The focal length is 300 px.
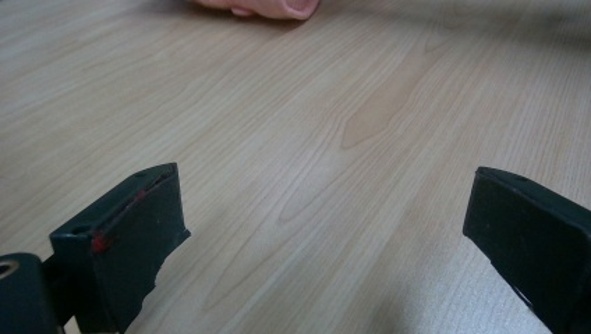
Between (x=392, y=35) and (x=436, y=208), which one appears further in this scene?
(x=392, y=35)

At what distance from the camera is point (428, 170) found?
6.46 inches

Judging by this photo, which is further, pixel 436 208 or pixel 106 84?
pixel 106 84

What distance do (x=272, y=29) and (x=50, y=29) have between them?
0.751 feet

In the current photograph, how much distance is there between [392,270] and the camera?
13.0 cm

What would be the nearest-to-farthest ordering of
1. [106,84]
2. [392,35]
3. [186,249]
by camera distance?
[186,249] < [106,84] < [392,35]

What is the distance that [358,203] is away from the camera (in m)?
0.15

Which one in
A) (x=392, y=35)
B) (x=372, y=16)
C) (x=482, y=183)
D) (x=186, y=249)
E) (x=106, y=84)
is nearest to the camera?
(x=482, y=183)

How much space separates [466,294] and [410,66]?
0.554 ft

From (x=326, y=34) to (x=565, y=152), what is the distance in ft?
0.64

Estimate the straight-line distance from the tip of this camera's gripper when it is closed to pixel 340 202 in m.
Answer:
0.04

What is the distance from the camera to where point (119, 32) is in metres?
0.29

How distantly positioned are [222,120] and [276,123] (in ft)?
0.12

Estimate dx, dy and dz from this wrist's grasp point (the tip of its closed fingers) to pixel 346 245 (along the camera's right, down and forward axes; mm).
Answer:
(14, 28, 25)

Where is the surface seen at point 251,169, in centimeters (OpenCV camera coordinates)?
(-2.5, 0.1, 17.1)

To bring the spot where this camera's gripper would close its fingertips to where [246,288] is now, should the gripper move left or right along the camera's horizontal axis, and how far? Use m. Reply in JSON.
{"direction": "left", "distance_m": 0.031}

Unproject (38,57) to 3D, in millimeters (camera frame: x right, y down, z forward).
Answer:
(-231, -99, 269)

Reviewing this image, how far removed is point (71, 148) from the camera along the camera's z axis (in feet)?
0.62

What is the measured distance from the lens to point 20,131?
0.20 metres

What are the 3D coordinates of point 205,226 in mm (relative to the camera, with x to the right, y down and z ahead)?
(-44, 29, 149)

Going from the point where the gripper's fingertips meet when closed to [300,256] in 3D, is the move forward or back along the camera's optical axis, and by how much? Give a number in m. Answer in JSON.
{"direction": "forward", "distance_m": 0.023}

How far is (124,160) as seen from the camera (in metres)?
0.18

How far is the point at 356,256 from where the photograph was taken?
0.14m

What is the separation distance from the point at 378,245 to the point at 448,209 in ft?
0.14

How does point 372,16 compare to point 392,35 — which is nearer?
point 392,35

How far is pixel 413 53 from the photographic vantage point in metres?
0.24

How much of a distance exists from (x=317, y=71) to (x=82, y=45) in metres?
0.23
